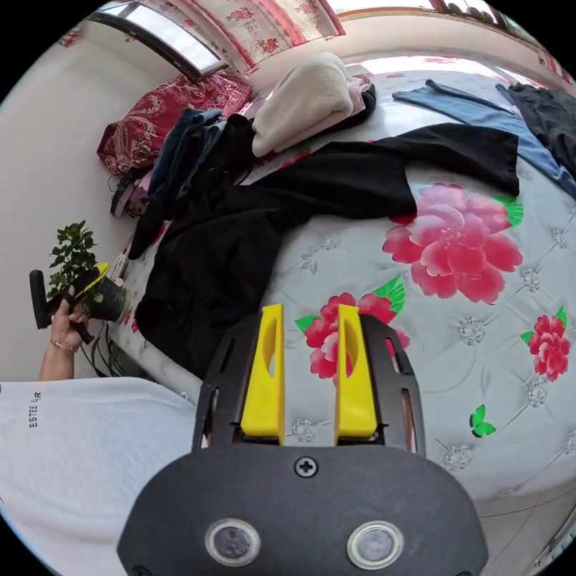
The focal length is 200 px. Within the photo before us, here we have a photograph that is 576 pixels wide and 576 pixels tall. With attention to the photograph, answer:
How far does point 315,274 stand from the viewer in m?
0.29

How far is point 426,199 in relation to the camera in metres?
0.24

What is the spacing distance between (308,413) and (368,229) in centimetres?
26.5

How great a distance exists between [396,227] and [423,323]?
0.14m

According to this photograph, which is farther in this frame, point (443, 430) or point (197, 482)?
point (443, 430)

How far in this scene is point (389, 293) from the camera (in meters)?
0.23

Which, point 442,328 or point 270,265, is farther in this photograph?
point 270,265

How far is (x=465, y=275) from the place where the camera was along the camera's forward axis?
0.18 metres

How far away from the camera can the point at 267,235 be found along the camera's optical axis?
320 millimetres

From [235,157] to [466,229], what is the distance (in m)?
0.58

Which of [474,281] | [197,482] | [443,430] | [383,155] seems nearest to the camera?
[197,482]

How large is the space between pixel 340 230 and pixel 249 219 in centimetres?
14.9

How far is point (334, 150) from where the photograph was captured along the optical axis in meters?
0.35

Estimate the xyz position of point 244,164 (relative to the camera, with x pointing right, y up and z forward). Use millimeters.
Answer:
(-132, 369, 543)

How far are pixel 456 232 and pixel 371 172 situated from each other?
16.1cm

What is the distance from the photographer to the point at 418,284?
0.692 feet

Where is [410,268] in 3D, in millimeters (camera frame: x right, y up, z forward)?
(151, 27, 223)

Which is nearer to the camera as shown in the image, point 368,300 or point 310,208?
point 368,300

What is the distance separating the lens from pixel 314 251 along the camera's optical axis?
31.0 centimetres

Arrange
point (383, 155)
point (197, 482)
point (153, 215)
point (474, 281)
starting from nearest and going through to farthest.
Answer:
point (197, 482)
point (474, 281)
point (383, 155)
point (153, 215)

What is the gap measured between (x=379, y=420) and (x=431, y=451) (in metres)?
0.18

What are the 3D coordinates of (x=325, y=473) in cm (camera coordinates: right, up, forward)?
(0.9, -4.6, 3.7)

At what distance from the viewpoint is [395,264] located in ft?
0.77
